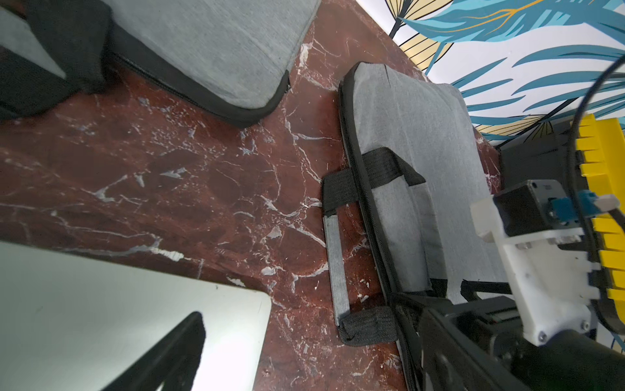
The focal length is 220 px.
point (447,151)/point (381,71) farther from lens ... point (447,151)
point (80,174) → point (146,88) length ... 7 centimeters
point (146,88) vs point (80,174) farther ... point (146,88)
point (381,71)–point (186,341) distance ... 32 centimeters
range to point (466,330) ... 15 centimeters
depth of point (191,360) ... 9 centimeters
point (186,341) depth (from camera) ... 8 centimeters
